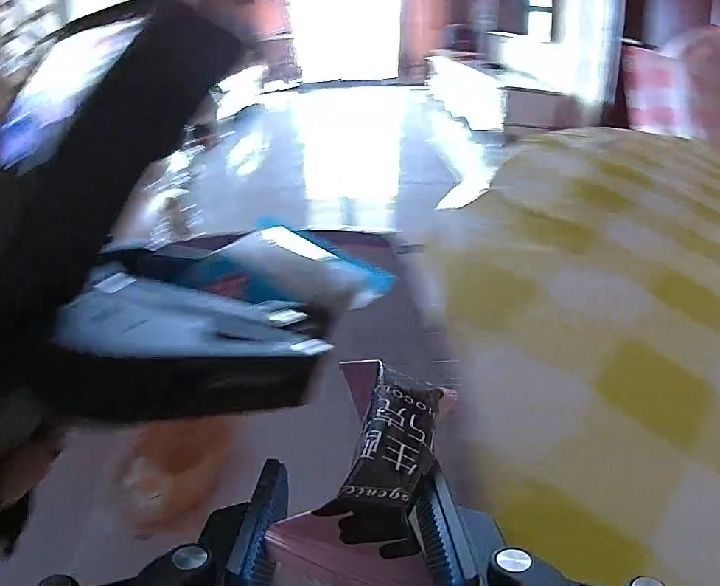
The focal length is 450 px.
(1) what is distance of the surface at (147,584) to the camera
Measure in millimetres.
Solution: 61
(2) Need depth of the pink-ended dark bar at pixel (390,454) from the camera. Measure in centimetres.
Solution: 10.6
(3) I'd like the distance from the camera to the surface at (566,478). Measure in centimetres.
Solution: 15.3
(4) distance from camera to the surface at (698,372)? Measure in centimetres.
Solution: 19.6
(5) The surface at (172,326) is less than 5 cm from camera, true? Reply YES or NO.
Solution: NO
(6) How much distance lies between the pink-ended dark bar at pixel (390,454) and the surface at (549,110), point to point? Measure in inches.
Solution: 129.5
